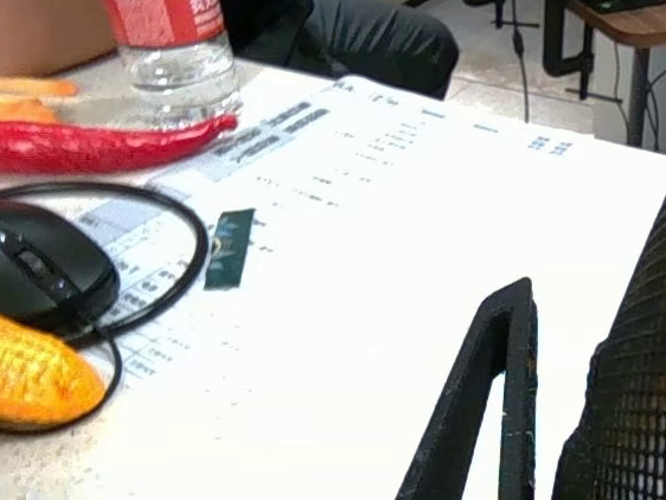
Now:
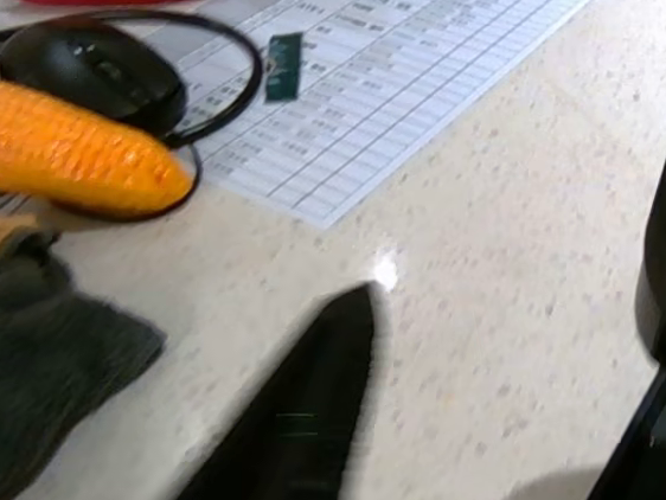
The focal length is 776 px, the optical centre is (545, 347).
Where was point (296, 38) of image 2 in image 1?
[247, 215]
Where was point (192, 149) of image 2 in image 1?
[114, 346]
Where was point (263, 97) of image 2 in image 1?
[202, 284]
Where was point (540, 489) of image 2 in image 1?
out of view
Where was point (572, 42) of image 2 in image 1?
[537, 222]
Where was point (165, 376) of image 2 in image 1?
out of view
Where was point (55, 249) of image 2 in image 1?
out of view
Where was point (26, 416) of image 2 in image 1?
out of view
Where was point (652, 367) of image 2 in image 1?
out of view
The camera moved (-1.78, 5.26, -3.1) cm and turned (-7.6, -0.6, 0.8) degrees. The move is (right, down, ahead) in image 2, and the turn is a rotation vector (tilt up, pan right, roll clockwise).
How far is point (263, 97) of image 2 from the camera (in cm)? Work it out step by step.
Same point in image 1: (202, 284)
Lens distortion: small
Without the rotation = (202, 284) rotated by (7.6, 0.6, -0.8) degrees = (204, 184)
Disparity in y = 184 - 97 = 87 px
Pixels from centre = 184 - 347 = -163 px
Depth = (focal length * move down - pixels from centre * move ahead) / disparity = (776 * 5.26 - (-163) * (-3.1)) / 87 = (4081.76 - 505.3) / 87 = 3576.46 / 87 = 41.1 cm
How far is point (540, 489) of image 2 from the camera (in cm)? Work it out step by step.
Same point in image 1: out of view, so can't triangulate
Estimated depth ≈ 25.7 cm
